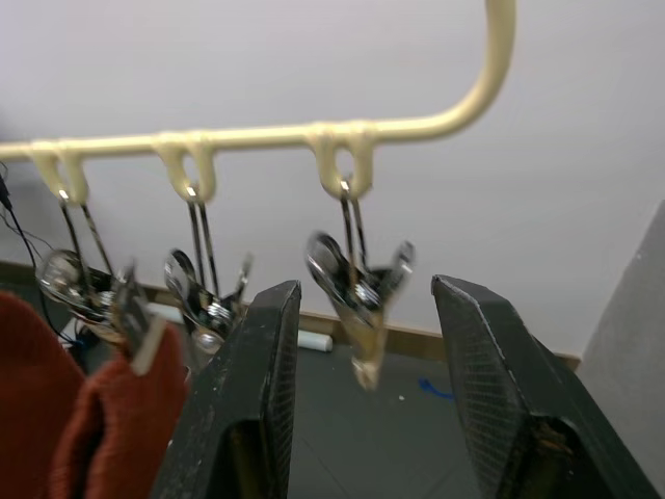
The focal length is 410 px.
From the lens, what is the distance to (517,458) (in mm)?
63

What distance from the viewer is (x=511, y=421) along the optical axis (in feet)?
0.21

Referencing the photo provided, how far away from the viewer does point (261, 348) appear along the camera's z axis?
71mm

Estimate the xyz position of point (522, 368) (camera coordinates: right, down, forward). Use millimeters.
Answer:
(31, 20, 66)

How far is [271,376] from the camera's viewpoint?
0.07 meters

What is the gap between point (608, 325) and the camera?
2.783 ft

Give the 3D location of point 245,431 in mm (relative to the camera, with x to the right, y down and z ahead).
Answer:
(-13, 28, 60)

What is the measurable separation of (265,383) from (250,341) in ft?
0.03

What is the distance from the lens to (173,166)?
185mm

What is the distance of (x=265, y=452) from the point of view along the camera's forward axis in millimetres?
63

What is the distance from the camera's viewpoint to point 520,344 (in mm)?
71

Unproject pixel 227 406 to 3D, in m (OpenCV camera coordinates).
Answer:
(-0.017, 0.025, 0.062)

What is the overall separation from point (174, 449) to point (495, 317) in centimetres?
5.8

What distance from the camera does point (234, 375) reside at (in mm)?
67
